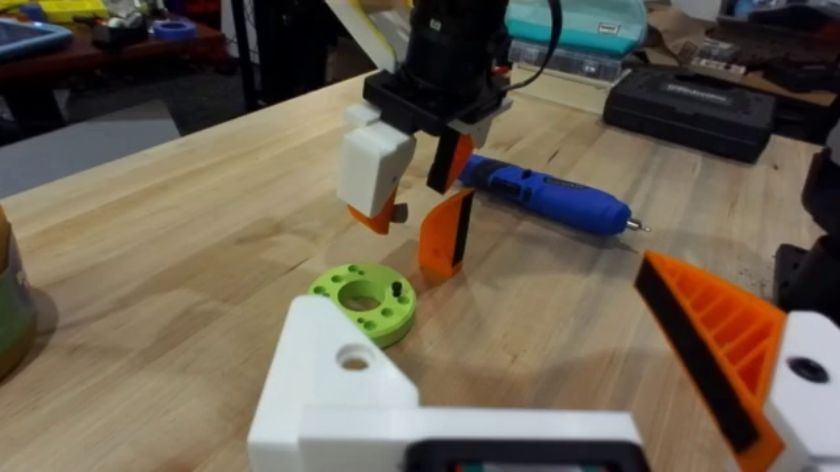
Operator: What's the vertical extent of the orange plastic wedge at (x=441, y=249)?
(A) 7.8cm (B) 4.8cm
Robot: A
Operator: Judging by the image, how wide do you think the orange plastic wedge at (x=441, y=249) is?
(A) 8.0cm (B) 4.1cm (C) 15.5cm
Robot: B
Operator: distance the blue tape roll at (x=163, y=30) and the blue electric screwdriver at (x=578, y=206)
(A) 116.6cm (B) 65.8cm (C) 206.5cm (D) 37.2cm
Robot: A
